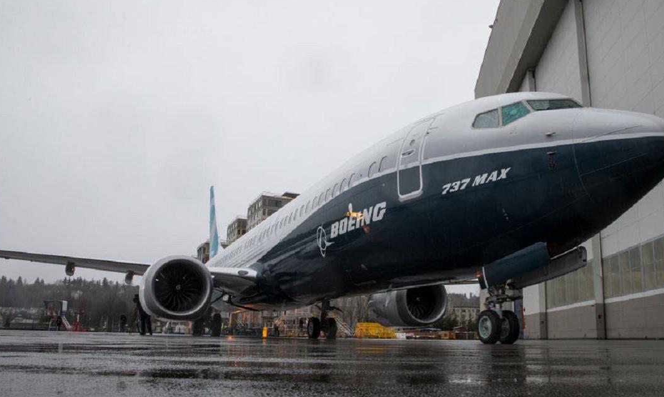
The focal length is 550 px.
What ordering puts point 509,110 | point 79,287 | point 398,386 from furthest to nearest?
1. point 79,287
2. point 509,110
3. point 398,386

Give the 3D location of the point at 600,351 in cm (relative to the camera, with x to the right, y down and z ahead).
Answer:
(341, 195, 686)

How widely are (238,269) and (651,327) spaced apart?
13340 millimetres

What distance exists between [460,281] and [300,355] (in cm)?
478

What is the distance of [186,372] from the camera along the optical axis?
118 inches

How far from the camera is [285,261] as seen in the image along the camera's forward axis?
37.6 ft

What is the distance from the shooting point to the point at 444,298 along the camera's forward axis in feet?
36.5

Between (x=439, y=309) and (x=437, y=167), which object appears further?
(x=439, y=309)

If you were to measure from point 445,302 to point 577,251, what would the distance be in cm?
455

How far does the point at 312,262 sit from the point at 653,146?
6.07 m

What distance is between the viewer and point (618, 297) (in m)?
19.9

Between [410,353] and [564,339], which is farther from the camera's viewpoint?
[564,339]

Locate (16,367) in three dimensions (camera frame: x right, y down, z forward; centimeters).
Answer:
(-176, 94, 310)

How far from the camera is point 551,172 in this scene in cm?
619

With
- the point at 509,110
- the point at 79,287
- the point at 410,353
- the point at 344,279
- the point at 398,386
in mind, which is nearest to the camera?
the point at 398,386

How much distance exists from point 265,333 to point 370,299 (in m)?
22.4

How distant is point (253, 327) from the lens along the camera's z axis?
7123 centimetres

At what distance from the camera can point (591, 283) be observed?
2208 cm

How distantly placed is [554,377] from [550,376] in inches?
3.4

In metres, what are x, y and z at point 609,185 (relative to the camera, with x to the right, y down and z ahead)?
(3.03, -0.14, 5.88)

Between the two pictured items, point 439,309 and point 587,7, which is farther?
point 587,7

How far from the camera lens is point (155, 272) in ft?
34.9

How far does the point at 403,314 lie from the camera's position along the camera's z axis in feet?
34.9
